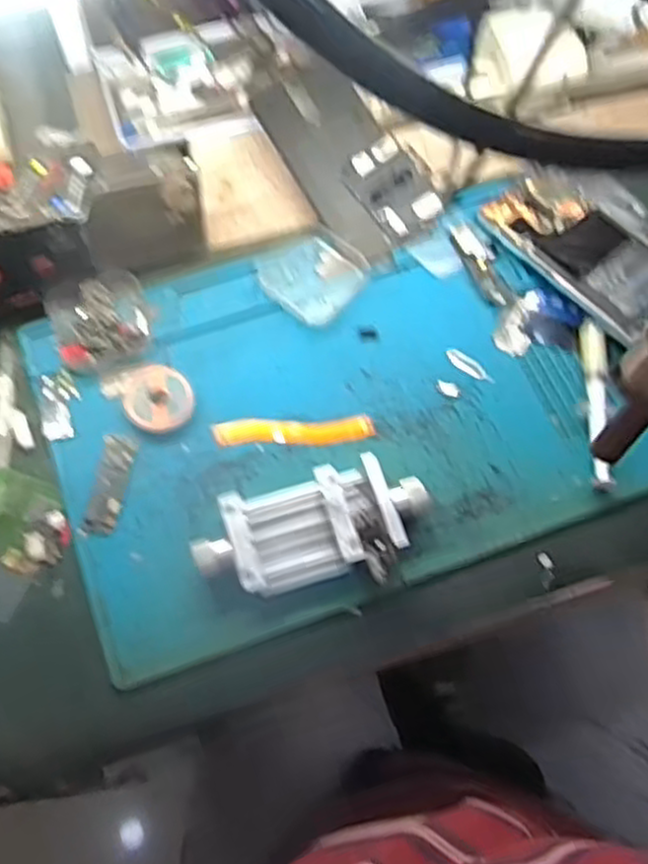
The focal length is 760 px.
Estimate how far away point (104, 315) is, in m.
0.497
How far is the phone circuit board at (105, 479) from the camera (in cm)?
47.3
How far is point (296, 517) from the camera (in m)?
0.431
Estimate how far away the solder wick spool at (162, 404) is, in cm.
49.1
